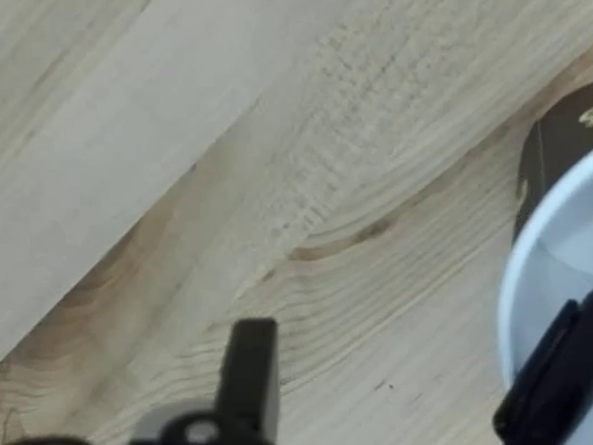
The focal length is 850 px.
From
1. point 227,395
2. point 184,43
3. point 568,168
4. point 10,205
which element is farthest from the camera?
point 10,205

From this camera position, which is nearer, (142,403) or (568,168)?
(568,168)

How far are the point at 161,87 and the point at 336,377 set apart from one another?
114mm

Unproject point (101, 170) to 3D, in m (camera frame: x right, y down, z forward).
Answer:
(-0.063, -0.017, 0.283)

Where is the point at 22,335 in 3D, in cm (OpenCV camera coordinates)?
(-9.7, 4.1, 30.8)

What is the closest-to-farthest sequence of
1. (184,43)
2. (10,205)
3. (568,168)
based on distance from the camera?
1. (568,168)
2. (184,43)
3. (10,205)

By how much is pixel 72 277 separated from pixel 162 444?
0.195m

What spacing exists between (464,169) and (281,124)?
59 mm

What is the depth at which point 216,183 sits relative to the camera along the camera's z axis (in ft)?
0.912

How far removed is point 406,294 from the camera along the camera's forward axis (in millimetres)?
281

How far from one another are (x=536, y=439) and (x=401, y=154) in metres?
0.129

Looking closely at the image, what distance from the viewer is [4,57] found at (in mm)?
275

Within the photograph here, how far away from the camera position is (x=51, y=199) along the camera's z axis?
289mm

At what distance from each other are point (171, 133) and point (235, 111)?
0.022 m

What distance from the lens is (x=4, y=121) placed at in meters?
0.282

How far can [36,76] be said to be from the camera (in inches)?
10.85

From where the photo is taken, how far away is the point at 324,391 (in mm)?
297

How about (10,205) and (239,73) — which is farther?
(10,205)

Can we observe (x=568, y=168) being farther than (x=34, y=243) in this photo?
No

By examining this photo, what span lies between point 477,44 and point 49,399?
19.8 centimetres

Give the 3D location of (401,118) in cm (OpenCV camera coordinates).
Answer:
(3.3, -3.2, 26.1)

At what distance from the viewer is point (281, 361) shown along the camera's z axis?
0.971ft

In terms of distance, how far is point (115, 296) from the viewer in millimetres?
297
